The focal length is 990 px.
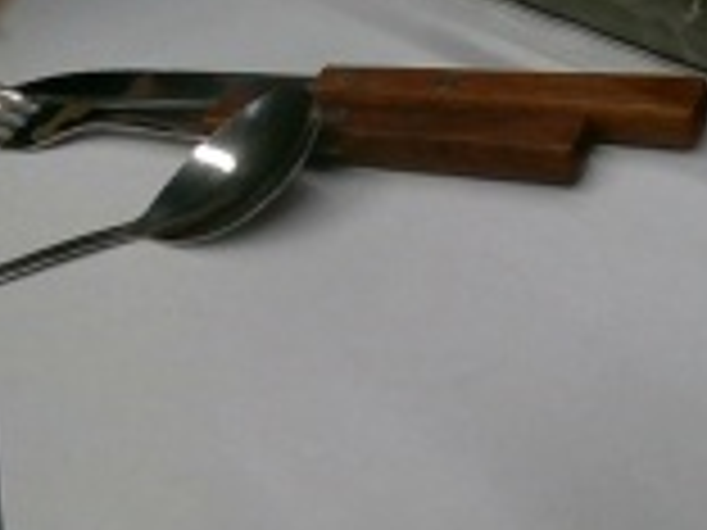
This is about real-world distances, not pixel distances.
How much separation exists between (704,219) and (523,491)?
0.251 ft

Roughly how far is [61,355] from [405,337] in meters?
0.075

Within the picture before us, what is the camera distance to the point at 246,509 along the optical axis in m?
0.170

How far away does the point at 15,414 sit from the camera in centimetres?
20.1

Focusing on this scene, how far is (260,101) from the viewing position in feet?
0.759

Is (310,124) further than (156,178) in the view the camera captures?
No

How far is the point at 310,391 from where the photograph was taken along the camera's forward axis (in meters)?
0.189

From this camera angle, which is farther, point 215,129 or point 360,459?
point 215,129

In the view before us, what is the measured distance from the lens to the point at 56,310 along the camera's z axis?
0.224 m

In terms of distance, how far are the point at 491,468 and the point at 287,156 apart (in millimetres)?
92

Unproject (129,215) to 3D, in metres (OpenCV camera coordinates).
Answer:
(-0.055, -0.012, 0.246)

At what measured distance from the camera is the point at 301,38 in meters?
0.297

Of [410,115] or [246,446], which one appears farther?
[410,115]

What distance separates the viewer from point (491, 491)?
0.162m

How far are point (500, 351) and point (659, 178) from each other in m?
0.060

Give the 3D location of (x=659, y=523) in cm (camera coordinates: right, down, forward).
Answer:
(4.8, 4.1, 15.2)

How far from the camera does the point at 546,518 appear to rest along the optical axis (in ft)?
0.514
